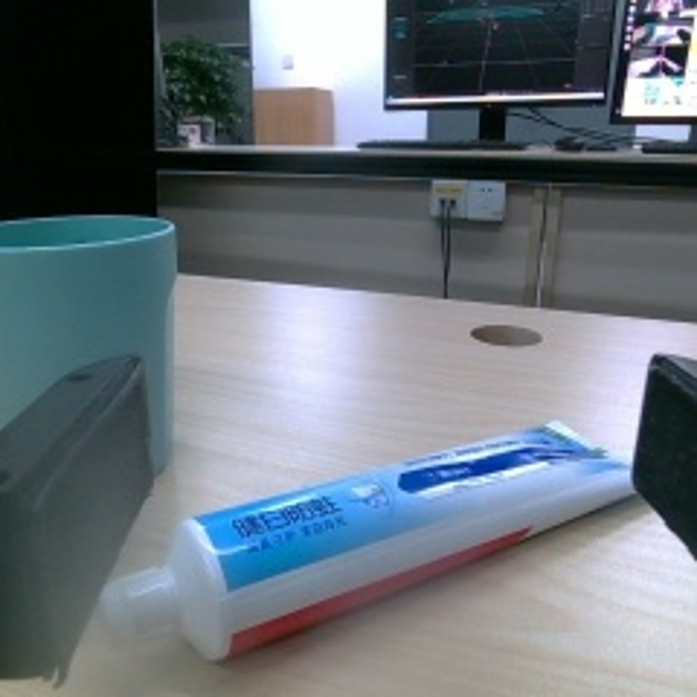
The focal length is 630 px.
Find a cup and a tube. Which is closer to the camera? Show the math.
Cup: at (59, 283), depth ≈ 20.9 cm
Tube: at (283, 559), depth ≈ 16.7 cm
Comparison: 16.7 < 20.9
Closer: tube
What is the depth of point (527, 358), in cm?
40.2
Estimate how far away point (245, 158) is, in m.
1.406
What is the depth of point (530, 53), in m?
1.624
